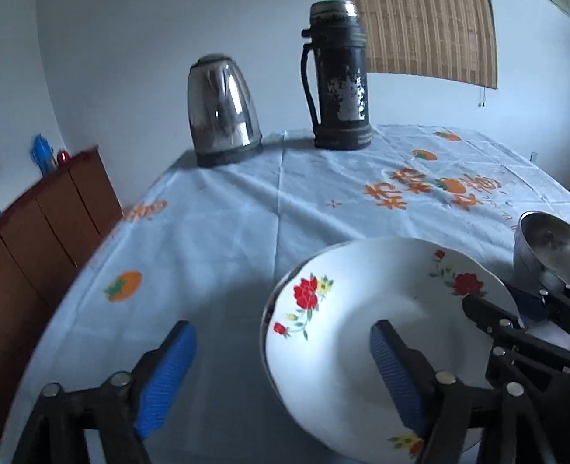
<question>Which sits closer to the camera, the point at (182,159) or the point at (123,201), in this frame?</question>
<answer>It's the point at (182,159).</answer>
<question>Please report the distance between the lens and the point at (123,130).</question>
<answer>5.9 ft from the camera.</answer>
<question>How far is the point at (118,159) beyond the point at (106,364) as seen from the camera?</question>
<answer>Depth difference is 5.7 ft.</answer>
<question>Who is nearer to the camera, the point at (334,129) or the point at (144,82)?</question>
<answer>The closer one is the point at (334,129).</answer>
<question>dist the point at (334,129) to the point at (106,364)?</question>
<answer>Estimated: 1.8 ft.</answer>
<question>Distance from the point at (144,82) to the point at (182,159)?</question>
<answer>roughly 5.0 ft</answer>
